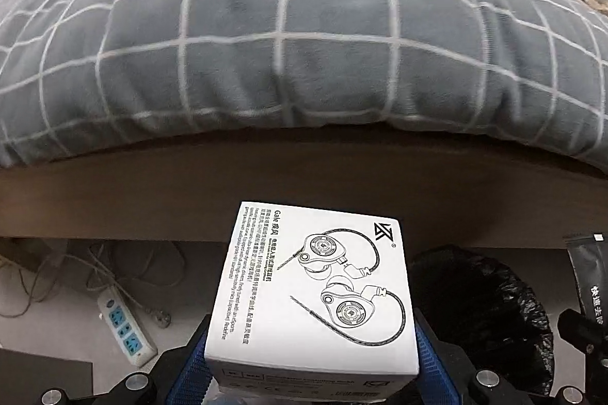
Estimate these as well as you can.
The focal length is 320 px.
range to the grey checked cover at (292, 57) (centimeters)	11.8
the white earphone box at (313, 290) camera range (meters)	0.108
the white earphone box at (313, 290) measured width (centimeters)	6.7
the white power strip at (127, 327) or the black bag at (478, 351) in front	black bag
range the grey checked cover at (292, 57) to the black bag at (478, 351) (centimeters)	42.1
